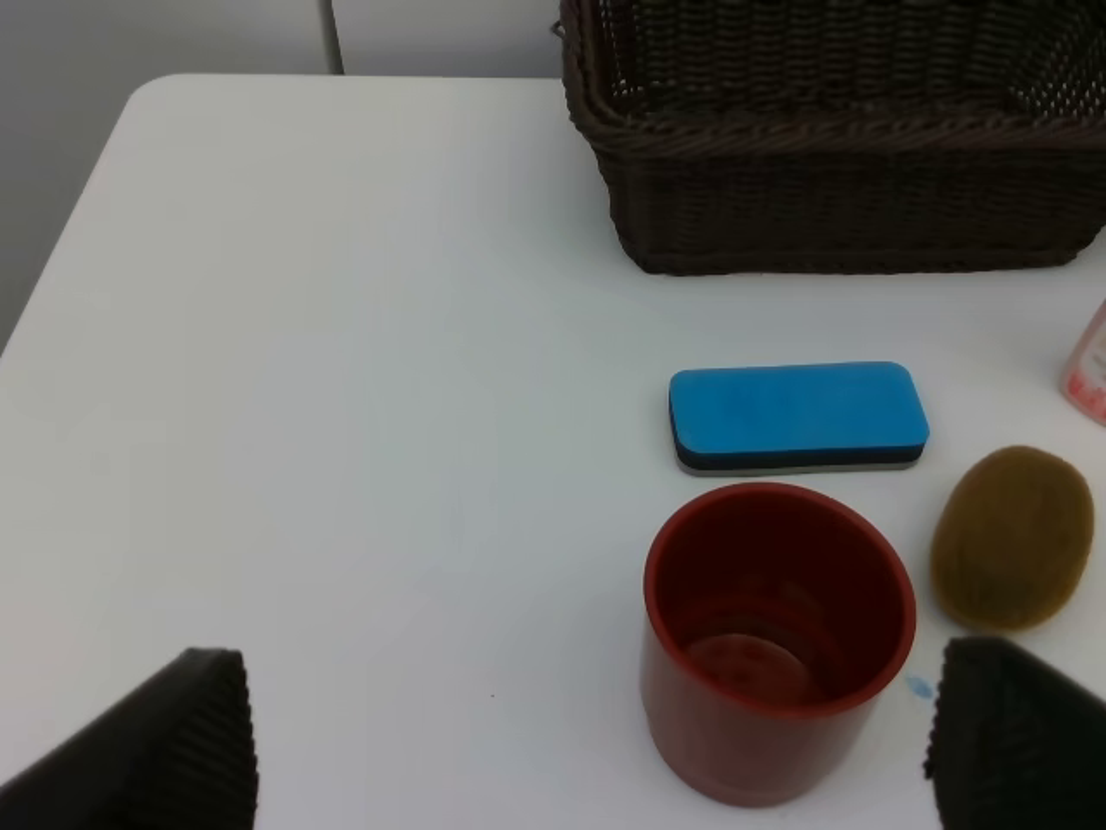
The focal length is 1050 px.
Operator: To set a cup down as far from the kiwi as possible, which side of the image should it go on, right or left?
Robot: Left.
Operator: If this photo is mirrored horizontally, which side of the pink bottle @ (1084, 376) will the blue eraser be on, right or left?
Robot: Right.
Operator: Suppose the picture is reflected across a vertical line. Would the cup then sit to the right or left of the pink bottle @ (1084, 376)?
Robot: Right.
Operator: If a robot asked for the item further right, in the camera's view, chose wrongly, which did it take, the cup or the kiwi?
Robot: The cup.
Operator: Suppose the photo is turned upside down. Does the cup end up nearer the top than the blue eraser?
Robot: Yes.
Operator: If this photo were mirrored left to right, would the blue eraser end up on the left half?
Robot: Yes.
